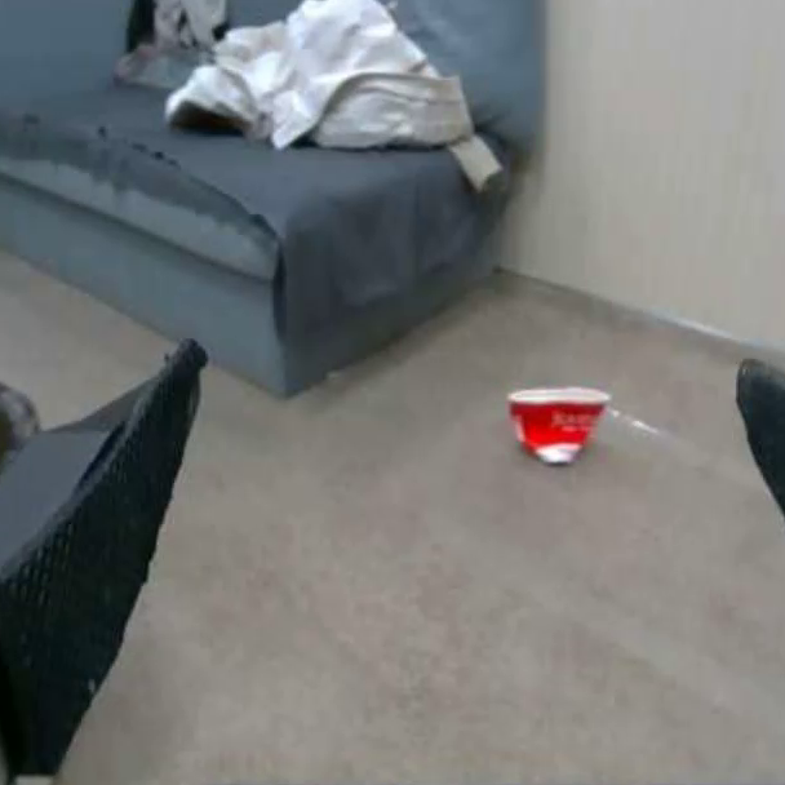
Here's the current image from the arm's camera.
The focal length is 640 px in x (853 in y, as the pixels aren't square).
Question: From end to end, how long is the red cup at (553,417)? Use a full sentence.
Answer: Physically, the red cup at (553,417) is about 125 mm in length.

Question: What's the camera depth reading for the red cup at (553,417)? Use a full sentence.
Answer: Seen from the camera, the red cup at (553,417) lies at a depth of 992 mm.

